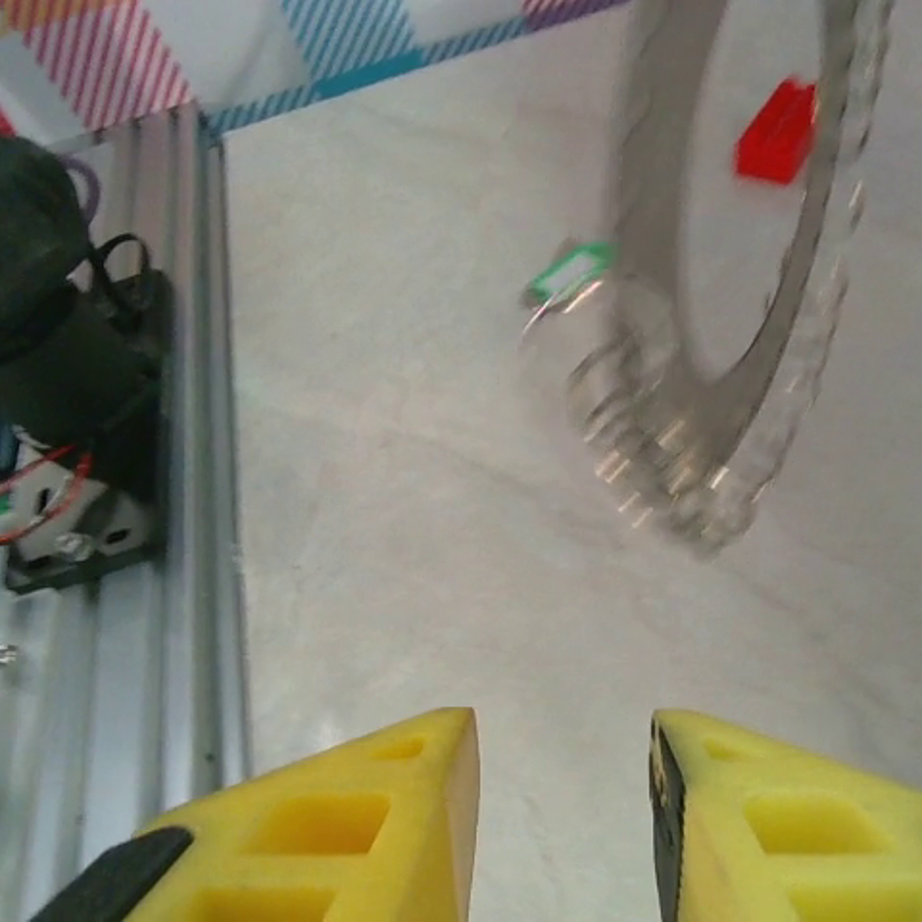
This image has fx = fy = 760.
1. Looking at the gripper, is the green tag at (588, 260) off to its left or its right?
Easy: right.
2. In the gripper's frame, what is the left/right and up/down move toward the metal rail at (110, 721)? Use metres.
The gripper should go 0.170 m left and 0.141 m down.
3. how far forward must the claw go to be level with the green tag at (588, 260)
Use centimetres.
Still 32.9 cm.
